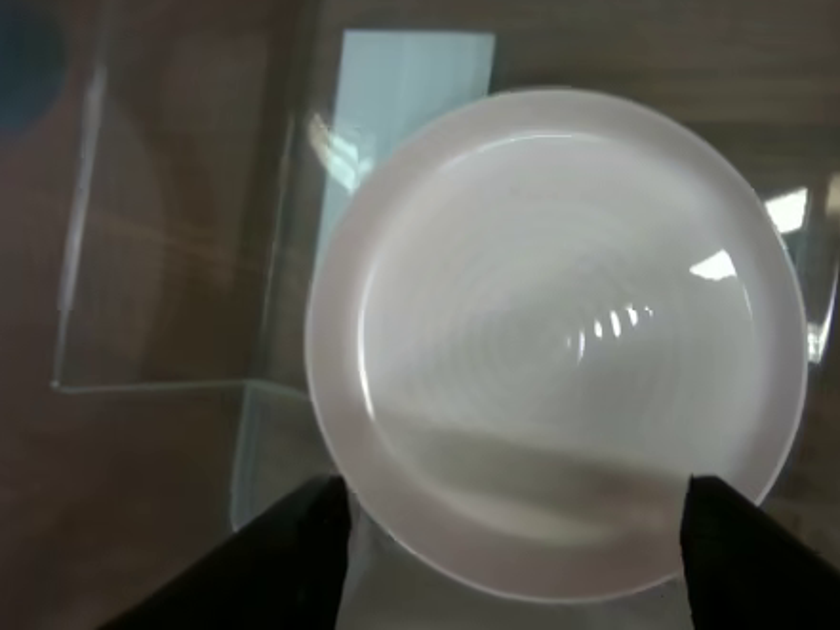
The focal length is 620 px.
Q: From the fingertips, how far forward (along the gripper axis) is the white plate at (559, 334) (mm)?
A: About 141 mm.
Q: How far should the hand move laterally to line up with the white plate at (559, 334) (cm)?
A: Maybe 2.0 cm to the right.
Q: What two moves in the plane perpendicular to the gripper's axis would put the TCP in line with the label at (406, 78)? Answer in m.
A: Move 0.046 m to the left and 0.040 m up.
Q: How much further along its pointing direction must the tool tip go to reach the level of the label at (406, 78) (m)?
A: Still 0.221 m.
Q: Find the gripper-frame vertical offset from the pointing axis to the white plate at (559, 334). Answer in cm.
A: Move the gripper 4.7 cm down.
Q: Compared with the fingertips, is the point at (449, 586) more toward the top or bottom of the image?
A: The point at (449, 586) is closer to the bottom edge than the fingertips.
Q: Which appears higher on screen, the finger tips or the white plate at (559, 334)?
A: The white plate at (559, 334) is higher in the picture.
